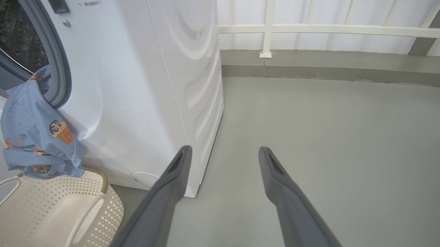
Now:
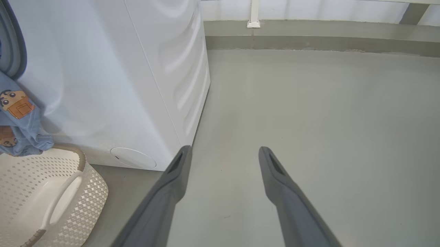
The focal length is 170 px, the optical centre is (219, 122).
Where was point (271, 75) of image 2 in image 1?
[281, 103]
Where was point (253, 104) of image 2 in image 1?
[264, 132]
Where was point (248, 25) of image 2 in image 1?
[260, 55]
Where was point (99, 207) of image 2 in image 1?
[115, 228]
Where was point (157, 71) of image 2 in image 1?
[181, 108]
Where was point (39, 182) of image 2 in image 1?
[59, 198]
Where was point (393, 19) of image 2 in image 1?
[402, 50]
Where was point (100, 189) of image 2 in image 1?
[117, 210]
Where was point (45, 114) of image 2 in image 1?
[79, 138]
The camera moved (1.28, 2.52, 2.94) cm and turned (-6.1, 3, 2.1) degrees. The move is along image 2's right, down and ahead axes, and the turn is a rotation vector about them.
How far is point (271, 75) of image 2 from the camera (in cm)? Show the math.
Same point in image 1: (281, 103)
Lens distortion: small
With the camera's turn undone = (281, 103) rotated by (6.1, -3, -2.1) degrees = (271, 83)
Shift in y = 83 - 75 = 8 px, too small to triangulate
Depth ≈ 66.1 cm
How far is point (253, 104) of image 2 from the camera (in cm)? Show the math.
Same point in image 1: (264, 132)
Lens distortion: small
With the camera's turn undone = (264, 132) rotated by (6.1, -3, -2.1) degrees = (255, 112)
Shift in y = 112 - 104 = 8 px, too small to triangulate
Depth ≈ 56.7 cm
